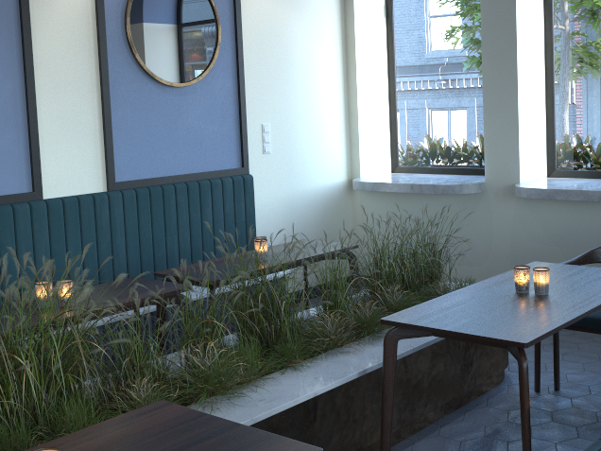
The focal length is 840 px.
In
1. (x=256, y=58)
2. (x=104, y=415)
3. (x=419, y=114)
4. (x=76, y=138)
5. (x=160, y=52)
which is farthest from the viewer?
(x=419, y=114)

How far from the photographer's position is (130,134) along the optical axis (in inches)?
231

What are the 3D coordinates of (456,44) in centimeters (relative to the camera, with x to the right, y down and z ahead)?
(138, -160, 727)

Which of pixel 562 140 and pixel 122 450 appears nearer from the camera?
pixel 122 450

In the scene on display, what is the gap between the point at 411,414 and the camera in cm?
422

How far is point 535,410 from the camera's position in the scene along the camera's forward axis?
4488mm

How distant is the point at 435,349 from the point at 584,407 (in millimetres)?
911

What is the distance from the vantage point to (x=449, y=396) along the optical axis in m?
4.48

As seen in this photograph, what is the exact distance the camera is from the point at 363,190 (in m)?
7.20

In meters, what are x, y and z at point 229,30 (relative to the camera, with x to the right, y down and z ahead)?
(-0.55, -1.51, 6.46)

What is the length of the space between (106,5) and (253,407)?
331cm

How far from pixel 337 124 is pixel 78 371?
4470 millimetres

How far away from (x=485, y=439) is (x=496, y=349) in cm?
77

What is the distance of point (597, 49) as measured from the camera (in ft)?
21.0

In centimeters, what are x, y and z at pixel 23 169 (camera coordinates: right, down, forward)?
(-171, -35, 531)

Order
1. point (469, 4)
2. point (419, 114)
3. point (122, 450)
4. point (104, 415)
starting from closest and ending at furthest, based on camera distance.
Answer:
point (122, 450) → point (104, 415) → point (469, 4) → point (419, 114)

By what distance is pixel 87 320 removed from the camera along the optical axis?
10.7ft

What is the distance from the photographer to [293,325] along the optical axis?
411 centimetres

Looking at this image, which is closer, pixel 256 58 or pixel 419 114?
pixel 256 58

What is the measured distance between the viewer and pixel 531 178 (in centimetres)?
664

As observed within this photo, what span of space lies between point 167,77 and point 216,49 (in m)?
0.51

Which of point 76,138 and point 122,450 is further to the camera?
point 76,138

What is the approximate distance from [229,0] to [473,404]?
11.8ft
